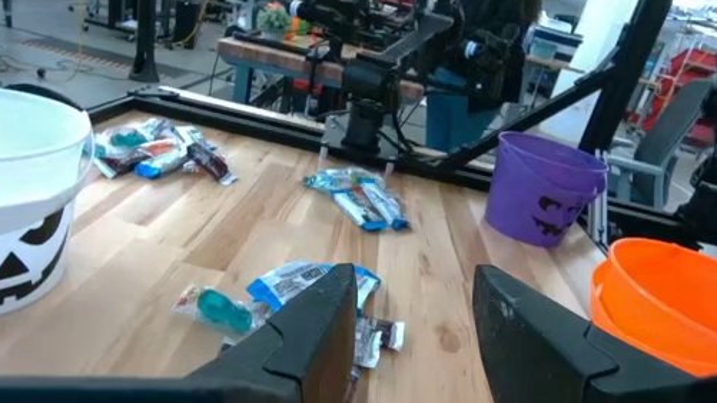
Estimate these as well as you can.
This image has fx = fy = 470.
I want to know how far the surface at 634,215 is from the camera.
764 mm.
Now determine: the surface at 56,6 or the surface at 471,347, which is farther from the camera?
The surface at 56,6.
camera to the surface at 209,266 distance pls
409 mm.
Is the surface at 27,49 nearer to the camera than the surface at 105,355, or the other way round?
The surface at 105,355.
Depth of the surface at 318,125 from the viewer?
894 mm.
For the log: distance between the surface at 318,125 and the surface at 105,355?
650 mm.
